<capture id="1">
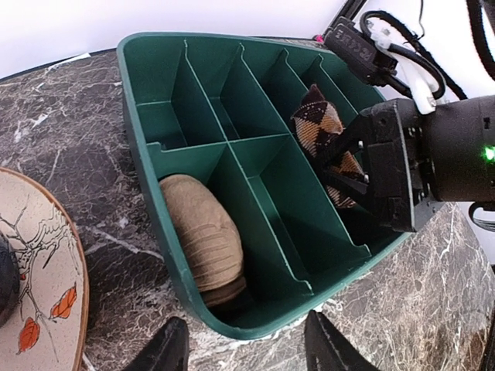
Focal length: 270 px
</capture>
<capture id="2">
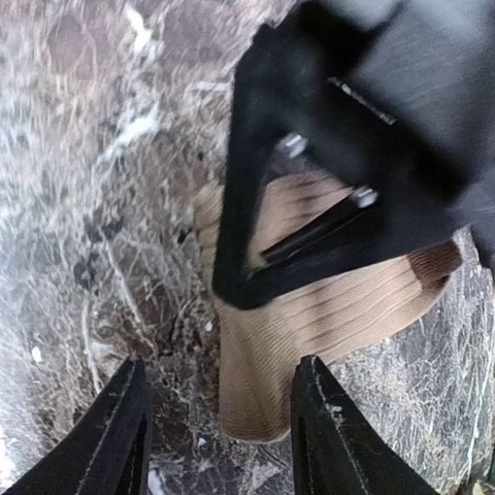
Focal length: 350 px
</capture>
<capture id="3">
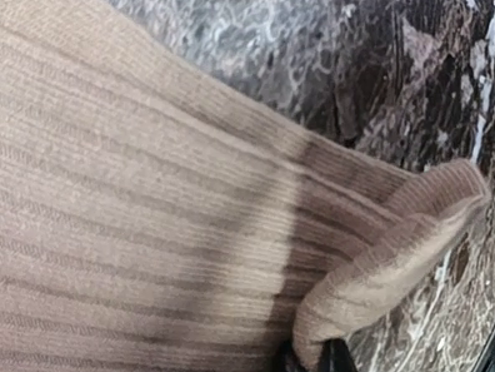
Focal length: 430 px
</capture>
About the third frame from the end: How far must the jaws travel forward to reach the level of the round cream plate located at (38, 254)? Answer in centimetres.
5.0
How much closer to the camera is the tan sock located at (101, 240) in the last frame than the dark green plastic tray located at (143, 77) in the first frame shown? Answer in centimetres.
15.9
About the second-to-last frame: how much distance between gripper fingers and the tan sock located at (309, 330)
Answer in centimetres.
7.0
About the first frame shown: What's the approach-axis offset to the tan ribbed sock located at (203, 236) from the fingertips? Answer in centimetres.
7.0
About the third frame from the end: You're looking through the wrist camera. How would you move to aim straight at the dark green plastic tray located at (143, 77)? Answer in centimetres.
9.5 to the left, 8.9 up
